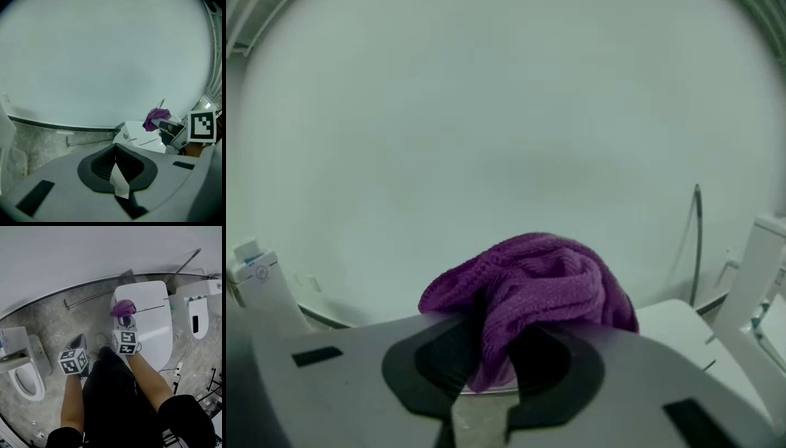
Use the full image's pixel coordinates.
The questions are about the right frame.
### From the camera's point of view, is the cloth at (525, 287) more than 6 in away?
no

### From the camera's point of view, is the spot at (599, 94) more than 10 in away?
yes

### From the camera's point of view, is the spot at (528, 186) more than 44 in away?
no

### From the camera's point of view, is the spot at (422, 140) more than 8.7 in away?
yes

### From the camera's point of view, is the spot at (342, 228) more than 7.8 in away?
yes

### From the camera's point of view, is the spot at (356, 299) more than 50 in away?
no

